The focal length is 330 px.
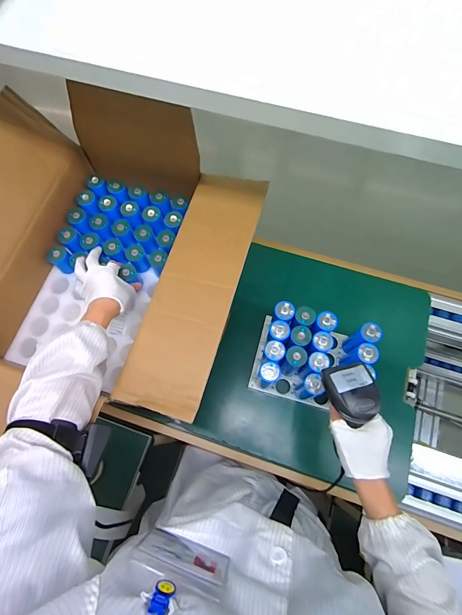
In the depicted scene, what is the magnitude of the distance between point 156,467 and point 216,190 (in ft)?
2.461

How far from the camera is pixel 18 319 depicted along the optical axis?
0.670 meters

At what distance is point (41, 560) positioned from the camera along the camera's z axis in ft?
0.928

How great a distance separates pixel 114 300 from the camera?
582 millimetres

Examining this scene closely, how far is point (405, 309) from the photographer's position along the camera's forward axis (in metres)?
0.847

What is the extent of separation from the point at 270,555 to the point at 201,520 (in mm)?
94

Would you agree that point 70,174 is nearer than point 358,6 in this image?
No

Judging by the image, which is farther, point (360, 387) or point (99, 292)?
point (99, 292)

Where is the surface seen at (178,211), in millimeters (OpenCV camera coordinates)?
(-114, -209, 709)

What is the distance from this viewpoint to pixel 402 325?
837 millimetres

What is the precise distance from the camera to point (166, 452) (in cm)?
93.6

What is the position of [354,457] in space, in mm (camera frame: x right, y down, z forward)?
(173, 210, 456)

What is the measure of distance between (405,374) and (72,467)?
2.328 ft

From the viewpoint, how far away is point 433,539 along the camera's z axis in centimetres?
42.0

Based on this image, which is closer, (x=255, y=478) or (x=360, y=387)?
(x=360, y=387)

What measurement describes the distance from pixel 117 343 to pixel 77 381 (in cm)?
20.0

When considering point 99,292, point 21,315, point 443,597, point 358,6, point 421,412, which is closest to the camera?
point 358,6

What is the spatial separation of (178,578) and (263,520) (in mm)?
140

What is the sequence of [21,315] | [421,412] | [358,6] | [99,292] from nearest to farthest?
[358,6] → [99,292] → [21,315] → [421,412]

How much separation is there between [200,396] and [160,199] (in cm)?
45.0

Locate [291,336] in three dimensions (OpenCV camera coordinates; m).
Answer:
(0.118, 0.057, 0.639)

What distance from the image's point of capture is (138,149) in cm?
69.8

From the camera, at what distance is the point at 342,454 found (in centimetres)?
46.3
